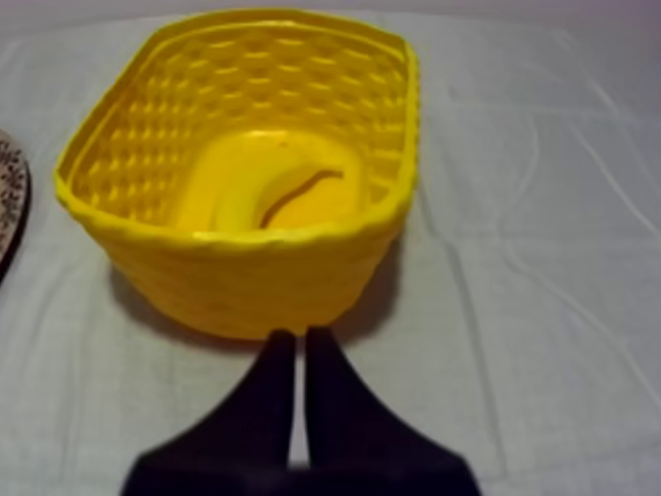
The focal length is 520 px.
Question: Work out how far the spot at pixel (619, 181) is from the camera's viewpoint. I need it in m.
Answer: Estimated at 0.408 m.

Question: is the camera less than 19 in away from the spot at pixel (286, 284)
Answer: Yes.

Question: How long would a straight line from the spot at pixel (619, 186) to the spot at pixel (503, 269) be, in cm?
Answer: My estimate is 17.0 cm.

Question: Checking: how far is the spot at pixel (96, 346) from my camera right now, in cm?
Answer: It's roughly 28.7 cm from the lens.

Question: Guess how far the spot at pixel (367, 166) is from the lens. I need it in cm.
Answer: The depth is 37.8 cm.

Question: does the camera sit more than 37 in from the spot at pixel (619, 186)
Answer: No.

